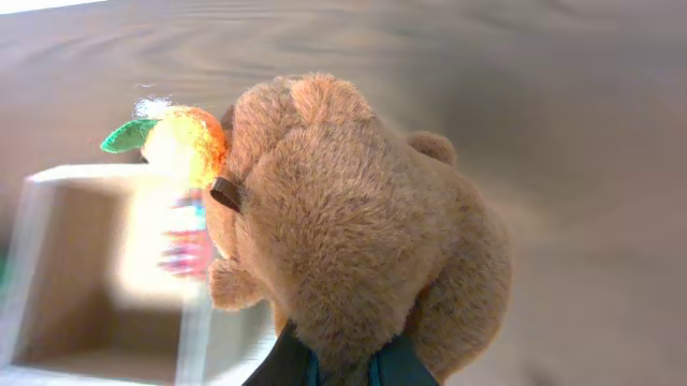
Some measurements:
camera depth of the spot at (76, 303) (inches): 14.3
the spot at (425, 83) camera distance (inches): 15.3
the spot at (114, 282) → the spot at (425, 83) length (inches): 16.7
depth to the spot at (528, 316) (inches): 12.6
